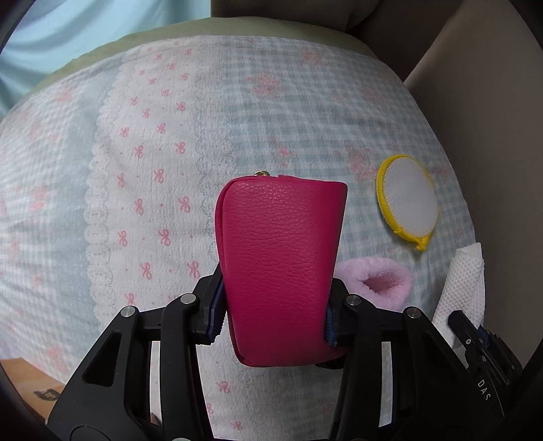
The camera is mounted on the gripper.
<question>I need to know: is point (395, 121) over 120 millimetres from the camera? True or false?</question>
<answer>True.</answer>
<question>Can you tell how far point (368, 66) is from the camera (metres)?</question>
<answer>0.30 metres.</answer>
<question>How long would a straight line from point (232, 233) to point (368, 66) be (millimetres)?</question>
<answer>397 millimetres.</answer>
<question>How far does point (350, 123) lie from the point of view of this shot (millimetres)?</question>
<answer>241 millimetres.</answer>
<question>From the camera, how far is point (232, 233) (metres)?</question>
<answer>0.09 metres.</answer>
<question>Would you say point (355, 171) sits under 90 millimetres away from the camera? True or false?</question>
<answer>False.</answer>
